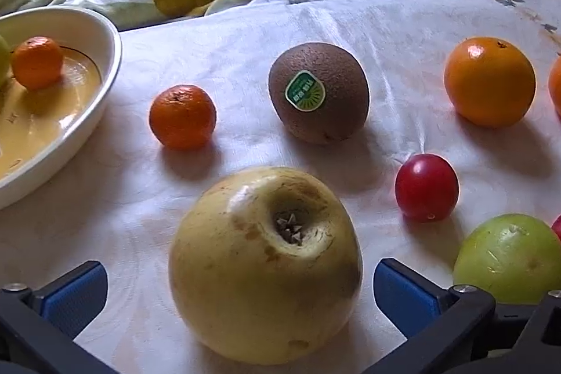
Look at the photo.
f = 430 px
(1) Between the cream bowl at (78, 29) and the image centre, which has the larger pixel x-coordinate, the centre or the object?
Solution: The centre
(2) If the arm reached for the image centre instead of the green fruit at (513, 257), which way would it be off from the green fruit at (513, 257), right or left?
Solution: Left
